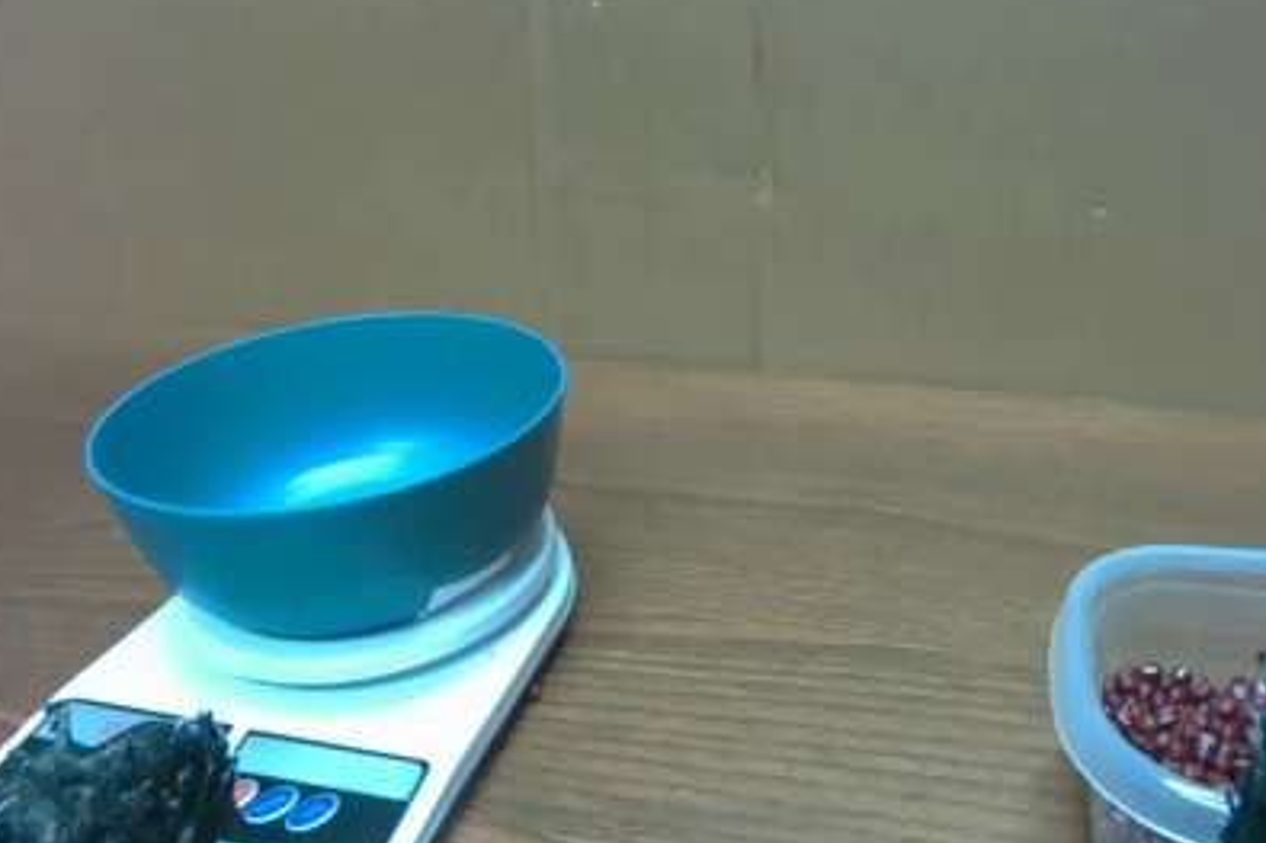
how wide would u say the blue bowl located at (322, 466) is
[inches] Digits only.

5.4

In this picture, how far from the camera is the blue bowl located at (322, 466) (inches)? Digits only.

17.7

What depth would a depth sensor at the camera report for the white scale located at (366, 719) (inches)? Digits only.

13.4

